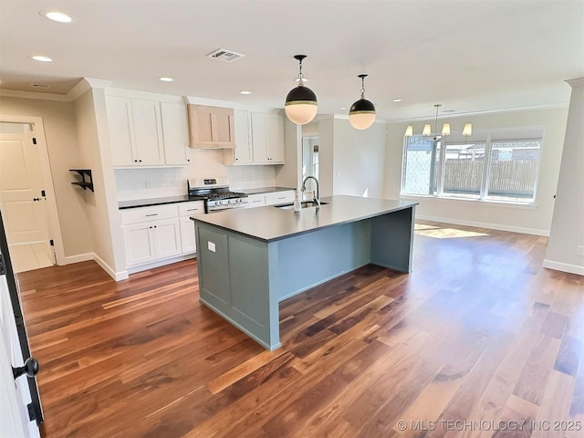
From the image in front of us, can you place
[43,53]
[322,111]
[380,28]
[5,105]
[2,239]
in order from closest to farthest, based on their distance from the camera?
[2,239] < [380,28] < [43,53] < [5,105] < [322,111]

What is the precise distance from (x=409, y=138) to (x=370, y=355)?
21.0ft

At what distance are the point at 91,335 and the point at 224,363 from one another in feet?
4.25

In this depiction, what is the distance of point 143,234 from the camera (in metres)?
4.12

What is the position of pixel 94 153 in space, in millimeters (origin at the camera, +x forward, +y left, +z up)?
(3822, 2421, 799)

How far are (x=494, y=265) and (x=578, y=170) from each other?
1.51m

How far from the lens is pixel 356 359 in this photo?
7.72 ft

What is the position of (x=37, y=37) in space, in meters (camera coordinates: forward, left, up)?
(2.25, 1.83, 1.31)

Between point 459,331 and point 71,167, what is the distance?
5202 mm

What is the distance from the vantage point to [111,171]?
3734 millimetres

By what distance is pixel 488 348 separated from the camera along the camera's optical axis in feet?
8.13

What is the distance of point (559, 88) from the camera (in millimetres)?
4117

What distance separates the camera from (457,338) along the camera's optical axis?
2.61 meters

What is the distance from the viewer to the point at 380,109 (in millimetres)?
5809

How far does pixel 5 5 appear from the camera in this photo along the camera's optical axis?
5.77ft

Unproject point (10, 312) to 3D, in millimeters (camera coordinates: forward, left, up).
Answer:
(1210, 1092, -363)

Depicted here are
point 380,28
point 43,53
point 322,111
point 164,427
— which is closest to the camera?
point 164,427

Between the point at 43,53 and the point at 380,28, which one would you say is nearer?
the point at 380,28

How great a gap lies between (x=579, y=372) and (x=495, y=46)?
8.33 ft

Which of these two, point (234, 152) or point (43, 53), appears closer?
point (43, 53)

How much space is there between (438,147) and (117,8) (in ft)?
22.7

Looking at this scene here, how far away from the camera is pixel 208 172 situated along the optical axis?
5.24 m

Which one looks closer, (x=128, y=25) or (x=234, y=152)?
(x=128, y=25)
